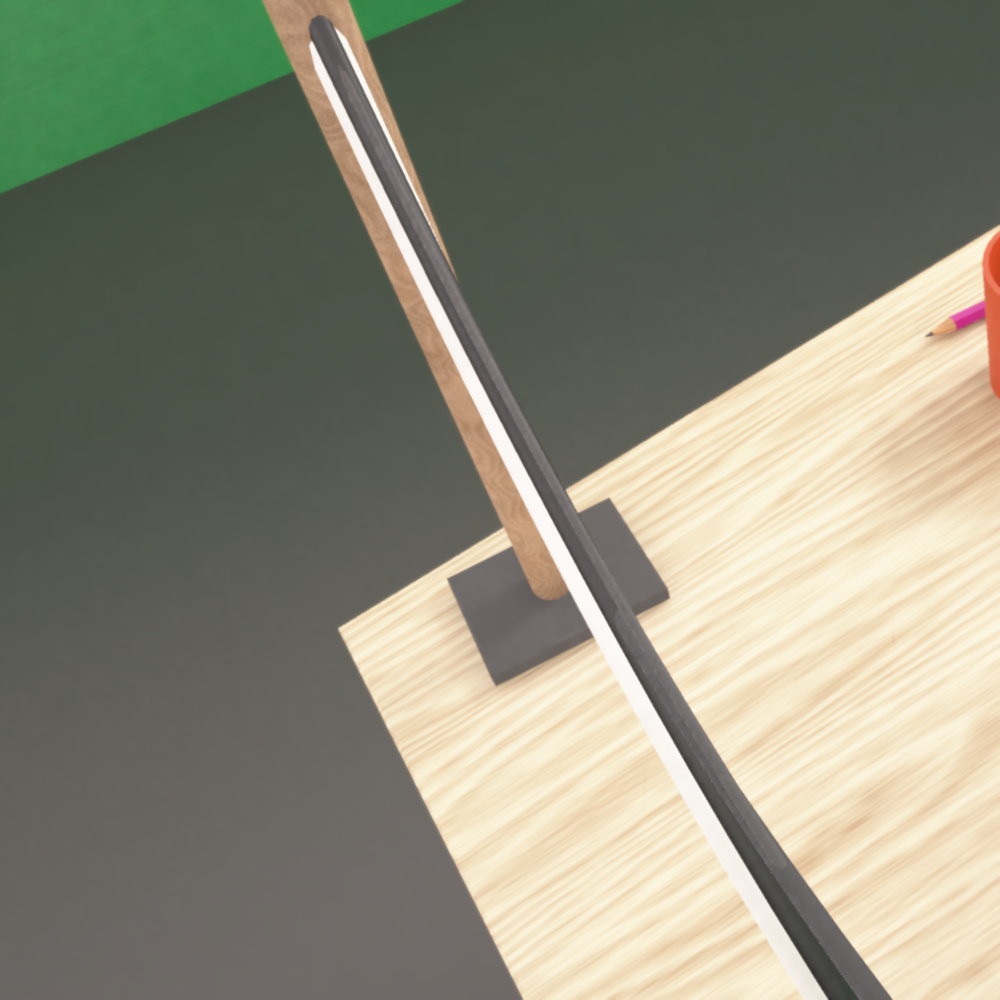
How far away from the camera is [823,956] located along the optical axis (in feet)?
0.686

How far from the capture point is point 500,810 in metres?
0.515

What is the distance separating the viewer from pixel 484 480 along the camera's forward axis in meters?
0.486

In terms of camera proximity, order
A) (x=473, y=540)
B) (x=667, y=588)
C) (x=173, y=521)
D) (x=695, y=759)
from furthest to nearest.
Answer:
1. (x=173, y=521)
2. (x=473, y=540)
3. (x=667, y=588)
4. (x=695, y=759)

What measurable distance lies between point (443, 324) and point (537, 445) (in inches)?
3.01

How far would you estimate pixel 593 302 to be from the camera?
74.42 inches

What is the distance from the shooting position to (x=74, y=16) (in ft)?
8.315

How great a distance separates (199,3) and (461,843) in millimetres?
2655

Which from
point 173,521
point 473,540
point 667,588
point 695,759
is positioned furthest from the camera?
point 173,521

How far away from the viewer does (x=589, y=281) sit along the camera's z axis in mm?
1929

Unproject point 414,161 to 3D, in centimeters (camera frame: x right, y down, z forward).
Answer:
(-20.1, -79.6, 234.3)

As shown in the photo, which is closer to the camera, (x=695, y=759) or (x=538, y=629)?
(x=695, y=759)

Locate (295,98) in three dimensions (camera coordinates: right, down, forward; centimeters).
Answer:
(-55.1, -108.1, 268.1)

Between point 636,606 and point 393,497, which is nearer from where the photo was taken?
point 636,606

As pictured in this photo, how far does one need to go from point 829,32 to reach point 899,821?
2.180 meters

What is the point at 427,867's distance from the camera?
132.2 cm

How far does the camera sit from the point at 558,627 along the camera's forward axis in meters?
0.554

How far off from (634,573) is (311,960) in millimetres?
970

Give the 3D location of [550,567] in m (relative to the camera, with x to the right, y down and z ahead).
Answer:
(0.027, 0.037, 0.542)

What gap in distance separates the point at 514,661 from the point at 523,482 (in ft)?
0.740

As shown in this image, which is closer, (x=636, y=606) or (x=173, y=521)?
(x=636, y=606)

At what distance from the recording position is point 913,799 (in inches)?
18.32

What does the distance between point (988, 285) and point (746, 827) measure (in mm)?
408
